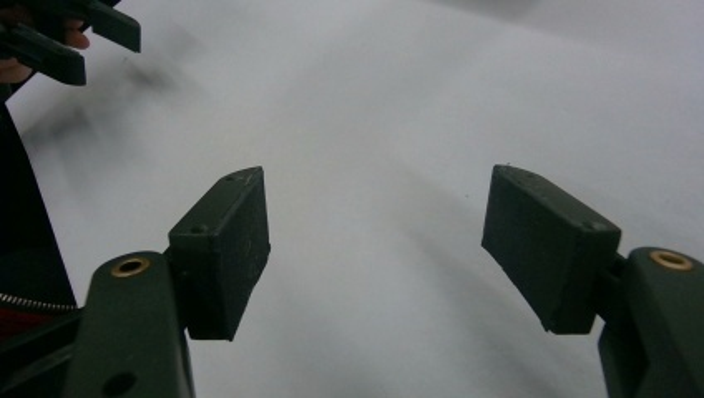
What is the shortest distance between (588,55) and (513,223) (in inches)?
5.26

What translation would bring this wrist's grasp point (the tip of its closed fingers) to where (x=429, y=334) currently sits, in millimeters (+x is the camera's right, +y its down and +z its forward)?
(21, 46, 27)

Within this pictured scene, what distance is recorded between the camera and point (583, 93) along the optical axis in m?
0.17

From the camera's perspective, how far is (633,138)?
147mm

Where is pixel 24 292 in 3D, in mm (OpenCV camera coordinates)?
(-235, 68, 258)

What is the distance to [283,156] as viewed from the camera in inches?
8.59

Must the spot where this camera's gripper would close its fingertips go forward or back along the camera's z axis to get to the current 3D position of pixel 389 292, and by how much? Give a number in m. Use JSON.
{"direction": "forward", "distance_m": 0.041}

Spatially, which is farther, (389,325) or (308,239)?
(308,239)

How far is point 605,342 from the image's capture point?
0.07 m

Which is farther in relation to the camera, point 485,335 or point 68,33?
point 68,33

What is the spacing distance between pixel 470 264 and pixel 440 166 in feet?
0.17

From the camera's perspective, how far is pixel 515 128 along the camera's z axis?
0.17m

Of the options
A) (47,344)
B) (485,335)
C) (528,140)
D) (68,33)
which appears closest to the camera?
(47,344)

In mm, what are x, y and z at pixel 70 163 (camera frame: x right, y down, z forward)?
(-248, -31, 316)

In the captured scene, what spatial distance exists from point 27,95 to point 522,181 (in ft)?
1.90

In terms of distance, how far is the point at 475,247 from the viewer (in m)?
0.15

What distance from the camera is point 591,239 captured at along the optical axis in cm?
7.0

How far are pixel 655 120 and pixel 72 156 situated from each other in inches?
16.24

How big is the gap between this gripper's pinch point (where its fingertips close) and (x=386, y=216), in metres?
0.06

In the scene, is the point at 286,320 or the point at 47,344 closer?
the point at 47,344

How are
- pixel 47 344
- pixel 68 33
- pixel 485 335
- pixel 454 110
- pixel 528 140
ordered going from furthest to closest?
pixel 68 33 > pixel 454 110 > pixel 528 140 > pixel 485 335 > pixel 47 344

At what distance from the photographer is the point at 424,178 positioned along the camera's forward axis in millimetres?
175

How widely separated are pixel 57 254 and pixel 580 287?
0.34 meters

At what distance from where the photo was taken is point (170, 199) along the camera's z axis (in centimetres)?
23.8

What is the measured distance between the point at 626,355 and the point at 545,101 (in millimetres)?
136

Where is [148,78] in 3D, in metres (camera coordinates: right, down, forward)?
(-0.191, -0.113, 0.337)

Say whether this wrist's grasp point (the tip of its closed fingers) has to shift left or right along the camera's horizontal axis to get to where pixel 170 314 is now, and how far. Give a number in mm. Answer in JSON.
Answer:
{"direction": "left", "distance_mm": 38}
